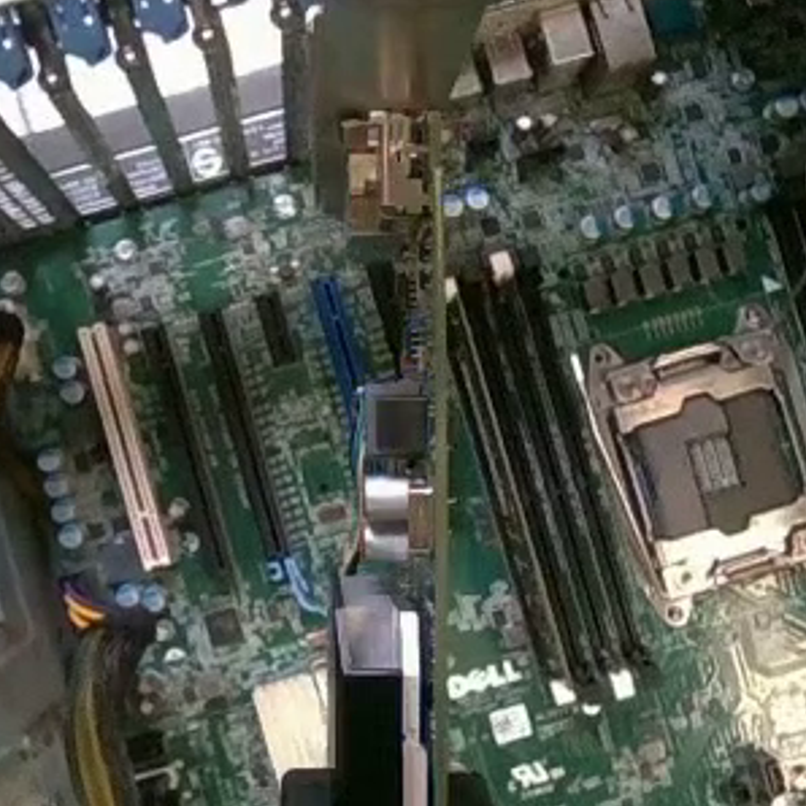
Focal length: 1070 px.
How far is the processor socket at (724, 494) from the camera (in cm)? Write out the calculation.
Real size: about 8.3 cm
Endpoints: (681, 350), (749, 578)
Size in pixels = sqrt((749 - 681)^2 + (578 - 350)^2) = 238 px
Depth = focal length * real size / size in pixels = 1070 * 8.3 / 238 = 37.3 cm
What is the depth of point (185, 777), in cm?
37.3
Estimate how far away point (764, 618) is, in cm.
37.5
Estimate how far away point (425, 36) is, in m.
0.15
